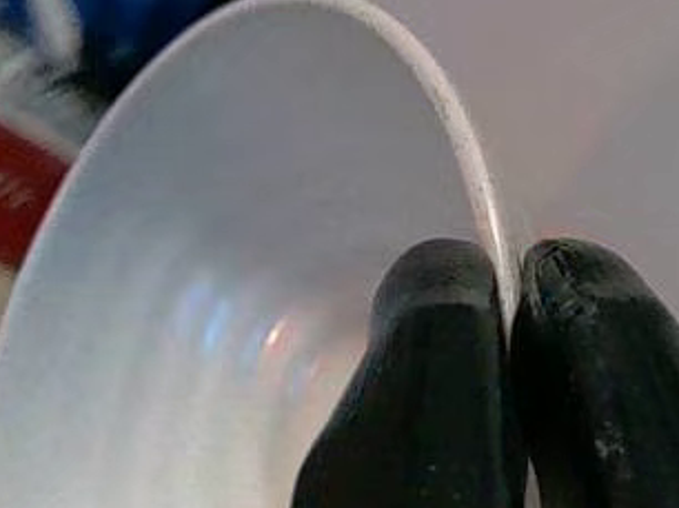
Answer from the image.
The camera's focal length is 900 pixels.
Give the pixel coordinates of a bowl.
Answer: (194, 407)
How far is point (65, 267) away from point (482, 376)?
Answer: ~16.0 cm
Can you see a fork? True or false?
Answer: false
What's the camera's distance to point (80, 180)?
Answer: Around 20.5 cm.
